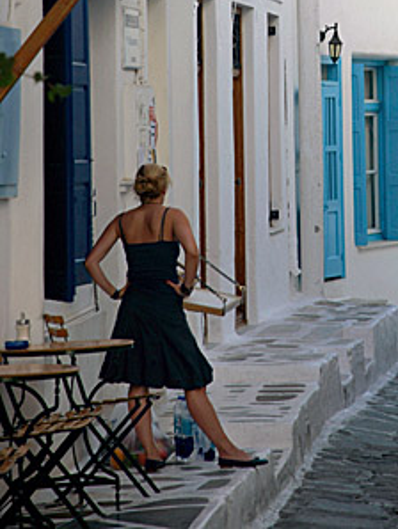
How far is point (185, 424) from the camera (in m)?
13.74
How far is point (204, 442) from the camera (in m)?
13.73
